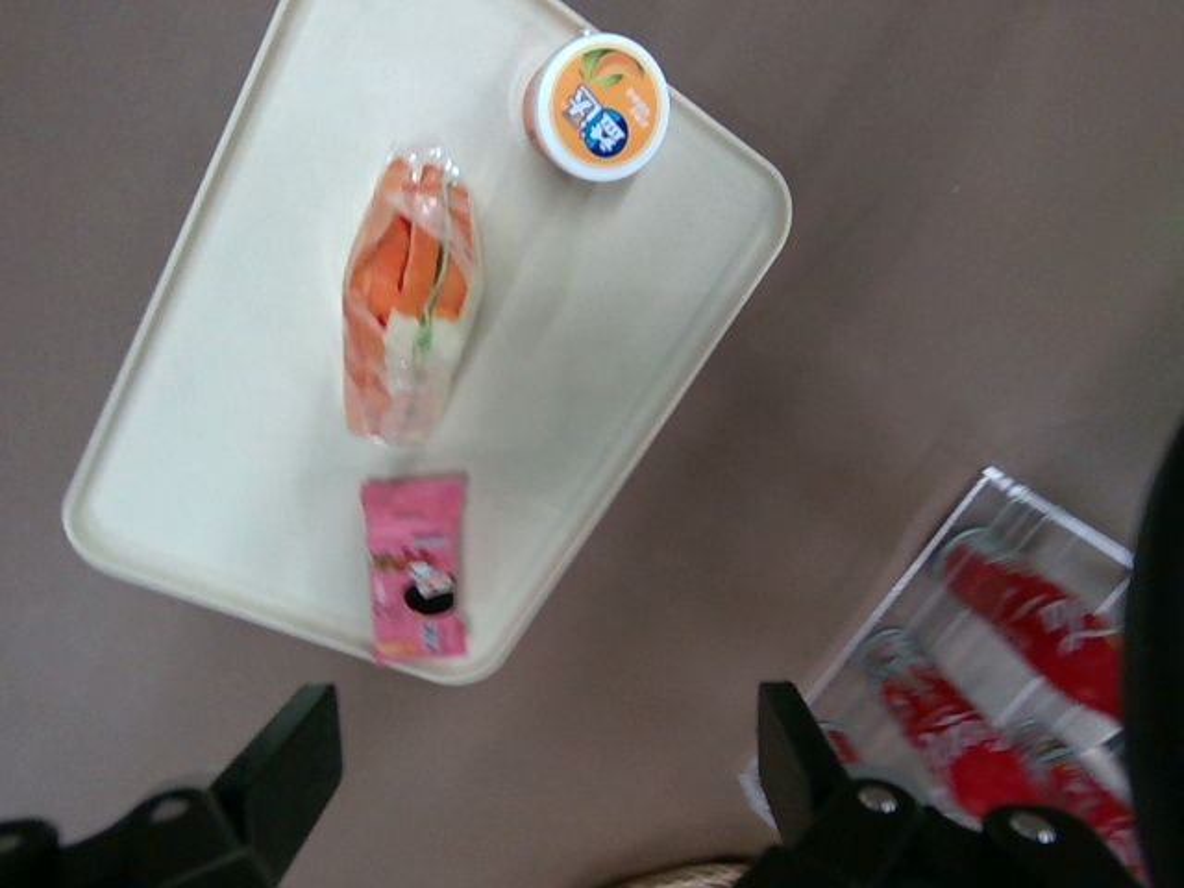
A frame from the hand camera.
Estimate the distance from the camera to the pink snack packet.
40.2 cm
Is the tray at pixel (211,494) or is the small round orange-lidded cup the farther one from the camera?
the tray
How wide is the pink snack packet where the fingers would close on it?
4.9 cm
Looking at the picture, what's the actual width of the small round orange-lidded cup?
5.6 cm
